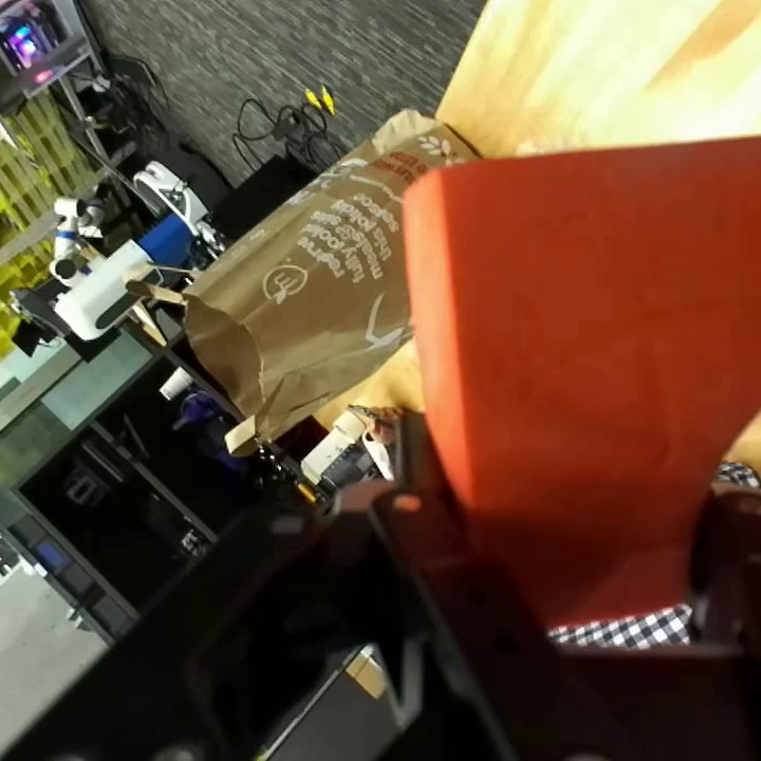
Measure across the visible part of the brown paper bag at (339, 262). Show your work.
Real size: about 21.9 cm
Endpoints: (290, 200), (403, 342)
Size in the image = sqrt((403 - 290)^2 + (342 - 200)^2) = 181 px
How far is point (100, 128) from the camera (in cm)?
503.6
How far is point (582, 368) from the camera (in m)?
0.117
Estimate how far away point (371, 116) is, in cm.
293.1
